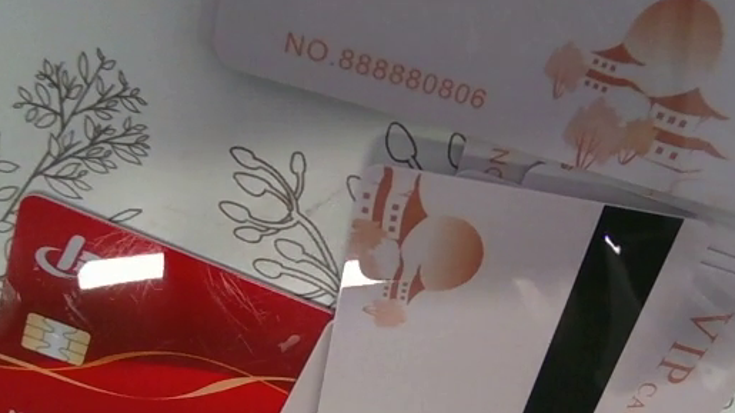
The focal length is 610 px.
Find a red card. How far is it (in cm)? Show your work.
Pixel: (153, 347)
Edges: (1, 303), (277, 412)
Size in pixels = sqrt((277 - 1)^2 + (412 - 303)^2) = 297 px
Actual size: about 5.1 cm
Distance from the camera = focal length * actual size / size in pixels = 610 * 5.1 / 297 = 10.5 cm
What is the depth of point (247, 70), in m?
0.08
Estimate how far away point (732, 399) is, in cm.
11.4
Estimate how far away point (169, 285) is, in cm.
10.2
